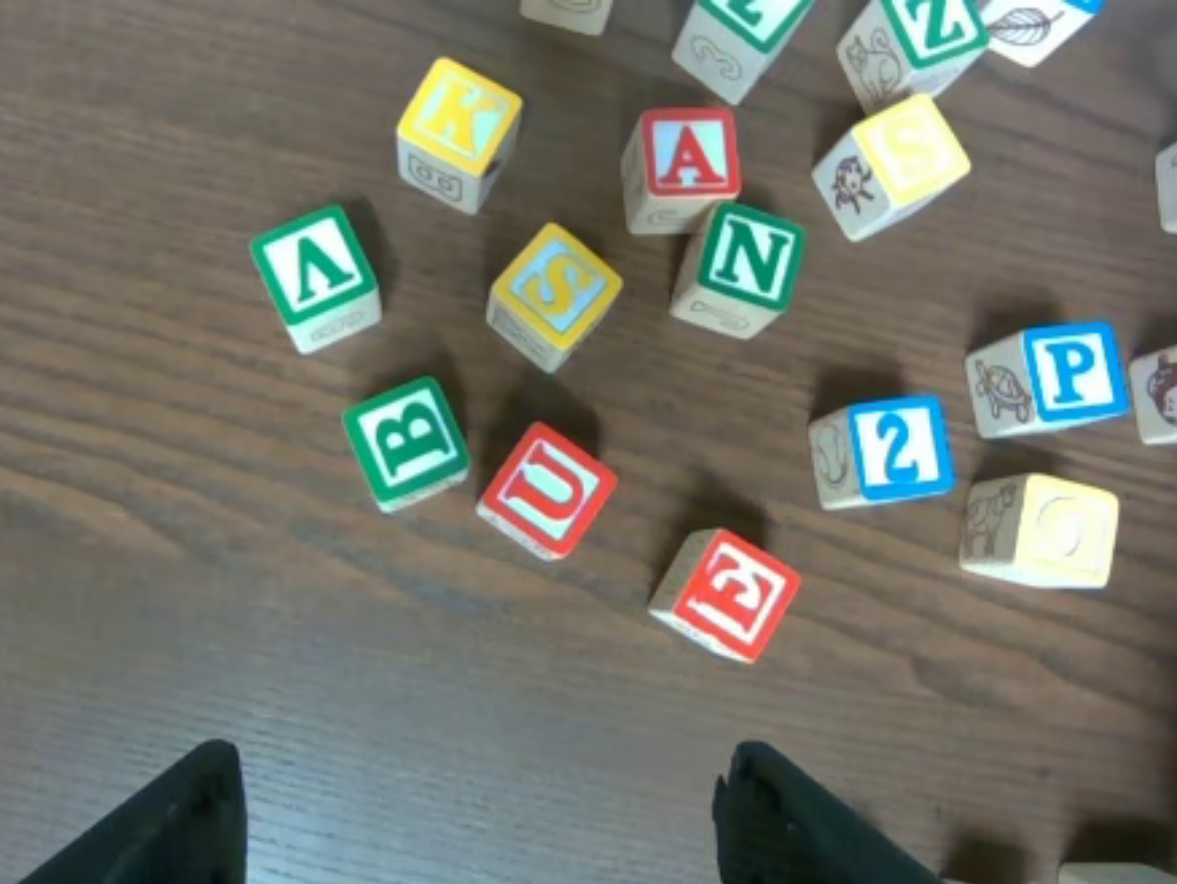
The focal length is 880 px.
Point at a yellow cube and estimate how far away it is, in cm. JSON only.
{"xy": [554, 294], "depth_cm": 26.4}
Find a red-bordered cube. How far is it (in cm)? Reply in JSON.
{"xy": [554, 484], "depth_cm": 25.7}
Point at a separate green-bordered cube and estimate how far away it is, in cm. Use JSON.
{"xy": [310, 253], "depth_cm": 26.1}
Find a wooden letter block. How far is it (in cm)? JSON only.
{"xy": [458, 133], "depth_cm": 26.8}
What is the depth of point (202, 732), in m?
0.273
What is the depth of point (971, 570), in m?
0.290
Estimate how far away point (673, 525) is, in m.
0.288
